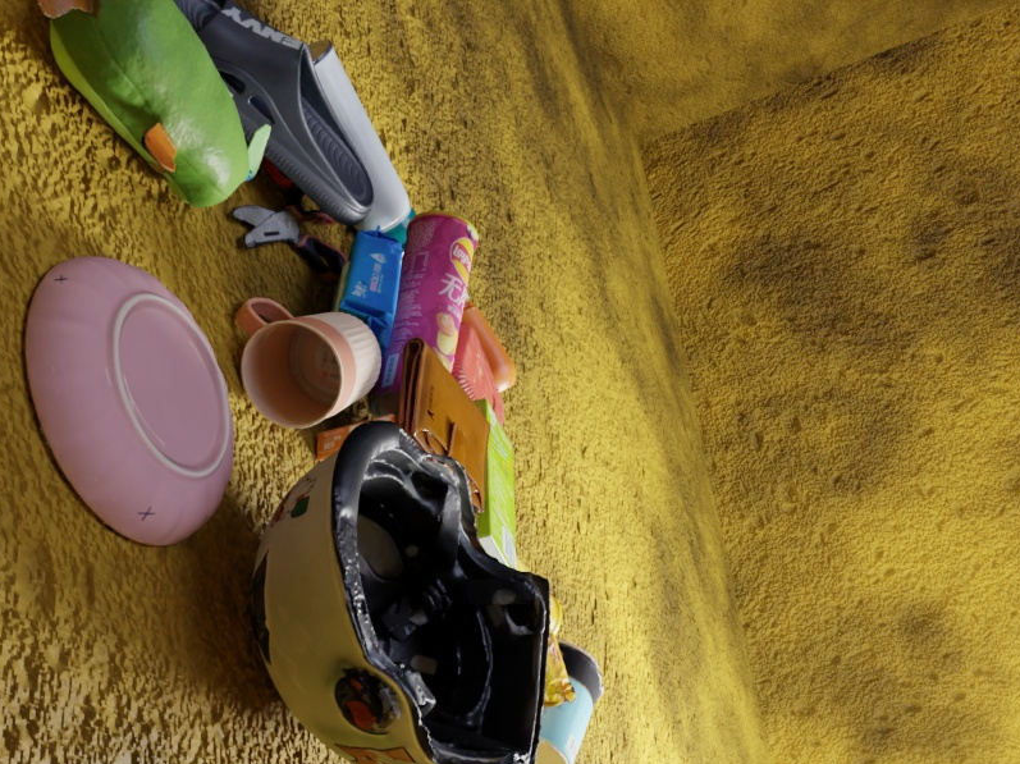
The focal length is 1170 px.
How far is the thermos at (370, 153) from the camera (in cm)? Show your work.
Edge pixels: (331, 44), (387, 234)
Physical size across the line of sight ≈ 19.7 cm
Size in pixels = √((387 - 331)² + (234 - 44)²) = 198 px
Distance = focal length × physical size / size in pixels = 1170 × 19.7 / 198 = 116.4 cm
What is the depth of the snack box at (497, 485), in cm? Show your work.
Edge pixels: (489, 405), (492, 556)
Physical size across the line of sight ≈ 14.1 cm
Size in pixels = √((492 - 489)² + (556 - 405)²) = 151 px
Distance = focal length × physical size / size in pixels = 1170 × 14.1 / 151 = 109.3 cm
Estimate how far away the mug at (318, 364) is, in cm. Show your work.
Edge pixels: (240, 364), (381, 364)
Physical size across the line of sight ≈ 11.2 cm
Size in pixels = 381 - 240 = 141 px
Distance = focal length × physical size / size in pixels = 1170 × 11.2 / 141 = 92.9 cm
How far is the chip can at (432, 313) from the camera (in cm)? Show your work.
Edge pixels: (440, 213), (396, 412)
Physical size across the line of sight ≈ 19.4 cm
Size in pixels = √((440 - 396)² + (412 - 213)²) = 204 px
Distance = focal length × physical size / size in pixels = 1170 × 19.4 / 204 = 111.3 cm
